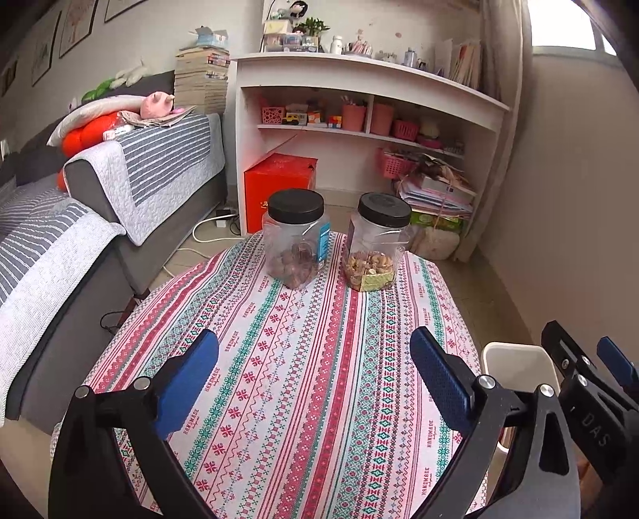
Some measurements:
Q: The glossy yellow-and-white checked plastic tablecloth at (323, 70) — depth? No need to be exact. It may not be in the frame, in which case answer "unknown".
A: unknown
